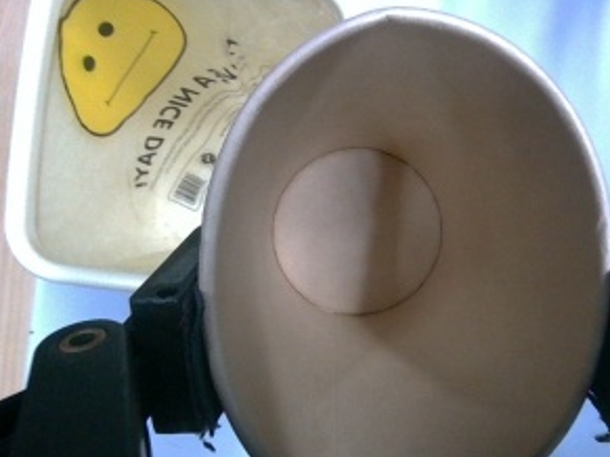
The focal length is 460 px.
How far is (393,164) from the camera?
0.428 feet

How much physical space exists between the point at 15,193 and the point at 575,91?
0.382m

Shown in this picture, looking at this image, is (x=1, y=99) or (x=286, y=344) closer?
(x=286, y=344)

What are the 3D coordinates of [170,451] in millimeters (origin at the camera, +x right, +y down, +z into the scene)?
(-103, 174, 365)

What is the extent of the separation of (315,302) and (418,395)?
5.5cm

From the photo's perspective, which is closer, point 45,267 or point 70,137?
point 45,267

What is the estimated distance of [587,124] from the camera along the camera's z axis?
0.343 meters

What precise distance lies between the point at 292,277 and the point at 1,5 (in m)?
0.416

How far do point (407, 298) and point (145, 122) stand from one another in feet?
0.779

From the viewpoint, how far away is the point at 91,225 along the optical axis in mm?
278

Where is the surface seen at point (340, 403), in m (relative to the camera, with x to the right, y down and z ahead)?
(0.008, 0.036, 0.094)

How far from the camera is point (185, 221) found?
36.0 centimetres

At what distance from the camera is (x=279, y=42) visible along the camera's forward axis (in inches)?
10.90

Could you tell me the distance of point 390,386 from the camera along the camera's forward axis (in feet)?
0.325

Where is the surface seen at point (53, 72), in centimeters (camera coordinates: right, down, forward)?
(-12.5, -7.9, 24.3)

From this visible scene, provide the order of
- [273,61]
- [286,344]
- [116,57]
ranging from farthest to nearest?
[273,61], [116,57], [286,344]

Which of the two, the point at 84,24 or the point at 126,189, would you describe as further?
the point at 126,189

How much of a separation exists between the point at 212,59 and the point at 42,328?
9.90 inches

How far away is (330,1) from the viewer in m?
0.219

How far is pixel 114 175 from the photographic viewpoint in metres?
0.303

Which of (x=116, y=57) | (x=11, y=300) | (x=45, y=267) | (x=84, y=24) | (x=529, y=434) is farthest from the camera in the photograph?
(x=11, y=300)

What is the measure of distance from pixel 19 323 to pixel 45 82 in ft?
0.802

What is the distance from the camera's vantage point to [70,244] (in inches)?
9.95
